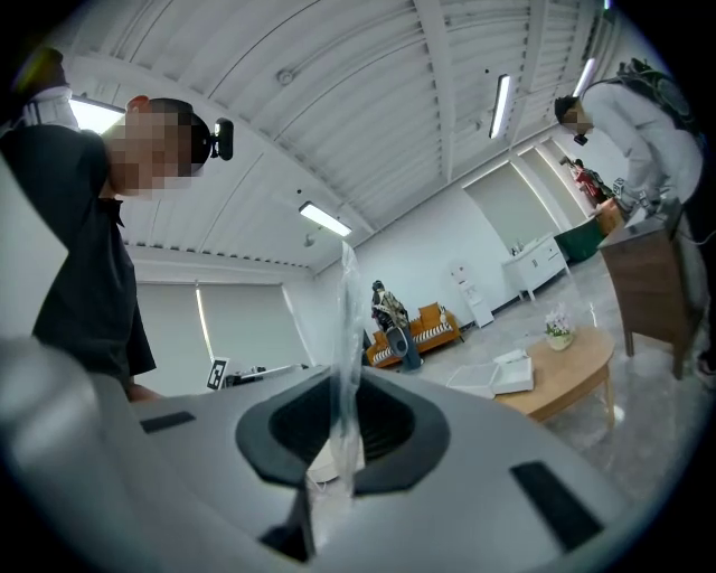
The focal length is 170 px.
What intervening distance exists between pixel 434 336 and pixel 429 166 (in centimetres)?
302.0

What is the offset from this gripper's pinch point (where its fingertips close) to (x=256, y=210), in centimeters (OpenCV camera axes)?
(-121.9, -105.3, 188.0)

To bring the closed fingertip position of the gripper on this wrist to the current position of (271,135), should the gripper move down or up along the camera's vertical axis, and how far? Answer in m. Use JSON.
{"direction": "up", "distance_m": 1.495}

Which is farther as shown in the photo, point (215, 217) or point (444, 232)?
point (444, 232)

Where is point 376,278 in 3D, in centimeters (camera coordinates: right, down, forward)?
(62.4, -17.4, 377.5)

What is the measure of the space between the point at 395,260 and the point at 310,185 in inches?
93.18

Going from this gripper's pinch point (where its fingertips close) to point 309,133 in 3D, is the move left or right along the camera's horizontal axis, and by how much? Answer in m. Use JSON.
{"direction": "left", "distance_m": 0.397}

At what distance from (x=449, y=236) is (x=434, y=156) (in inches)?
61.69

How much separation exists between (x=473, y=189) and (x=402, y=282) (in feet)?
8.754

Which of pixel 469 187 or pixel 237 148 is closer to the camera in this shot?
pixel 237 148

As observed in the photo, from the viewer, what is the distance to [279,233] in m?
2.617

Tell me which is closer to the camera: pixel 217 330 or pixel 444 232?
pixel 217 330

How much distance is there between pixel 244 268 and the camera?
2692 mm

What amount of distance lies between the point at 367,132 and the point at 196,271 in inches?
119.72

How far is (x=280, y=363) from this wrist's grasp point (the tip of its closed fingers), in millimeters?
3145

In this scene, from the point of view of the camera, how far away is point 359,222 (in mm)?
3107

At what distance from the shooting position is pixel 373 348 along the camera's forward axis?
331.6 centimetres

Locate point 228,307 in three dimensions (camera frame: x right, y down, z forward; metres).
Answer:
(-1.955, 0.349, 2.413)

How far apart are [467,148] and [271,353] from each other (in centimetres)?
526.2

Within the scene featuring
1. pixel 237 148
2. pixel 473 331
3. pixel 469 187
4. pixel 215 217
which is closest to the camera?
pixel 237 148

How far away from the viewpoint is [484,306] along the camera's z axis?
2.495 metres

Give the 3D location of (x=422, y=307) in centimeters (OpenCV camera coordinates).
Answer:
(151.5, 44.2, 330.1)

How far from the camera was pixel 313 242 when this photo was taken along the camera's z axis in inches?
105.50

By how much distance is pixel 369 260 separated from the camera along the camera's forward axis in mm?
3860

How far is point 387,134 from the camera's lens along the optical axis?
1699 mm

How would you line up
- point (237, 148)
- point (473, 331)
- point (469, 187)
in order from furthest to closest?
point (469, 187)
point (473, 331)
point (237, 148)

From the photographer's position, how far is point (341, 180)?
218.1 centimetres
